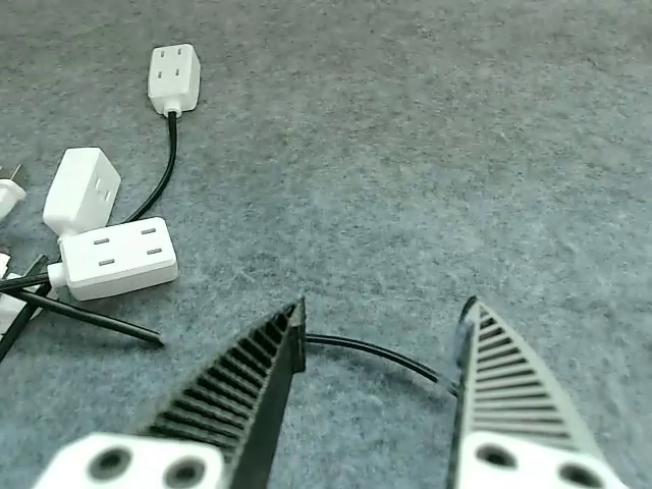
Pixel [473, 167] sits 27.0 cm from the camera.
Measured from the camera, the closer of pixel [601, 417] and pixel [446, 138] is pixel [601, 417].
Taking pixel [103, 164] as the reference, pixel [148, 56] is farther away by 9.6 cm.
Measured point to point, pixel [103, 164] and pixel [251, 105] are 10.5 cm apart.
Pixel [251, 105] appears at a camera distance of 31.1 cm.
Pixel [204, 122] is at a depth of 30.3 cm.
